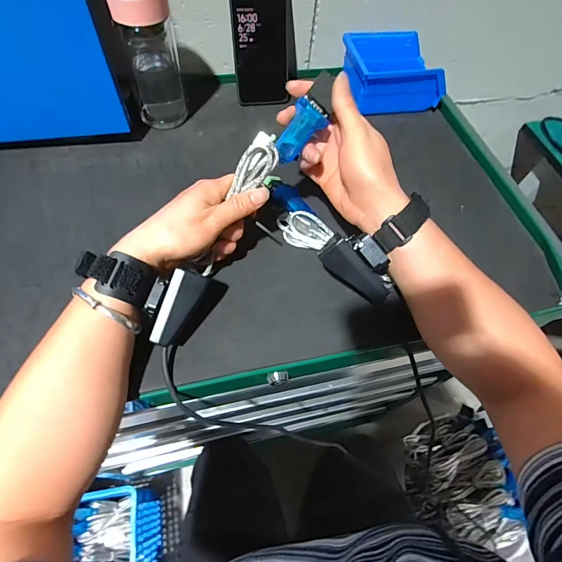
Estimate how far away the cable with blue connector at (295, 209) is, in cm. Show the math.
Edges: (264, 180), (322, 247)
Actual size: about 10.3 cm
Apparent size = sqrt((322 - 264)^2 + (247 - 180)^2) = 89 px
Focal length: about 350 px
Distance from the camera = focal length * actual size / apparent size = 350 * 10.3 / 89 = 40.5 cm
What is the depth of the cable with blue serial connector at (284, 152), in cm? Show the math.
Edges: (226, 198), (326, 114)
Actual size: about 12.4 cm
Apparent size = sqrt((326 - 226)^2 + (198 - 114)^2) = 131 px
Distance from the camera = focal length * actual size / apparent size = 350 * 12.4 / 131 = 33.1 cm
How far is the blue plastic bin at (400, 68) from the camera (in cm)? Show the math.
Edges: (343, 70), (444, 70)
Actual size: about 15.3 cm
Apparent size = 444 - 343 = 101 px
Distance from the camera = focal length * actual size / apparent size = 350 * 15.3 / 101 = 53.0 cm
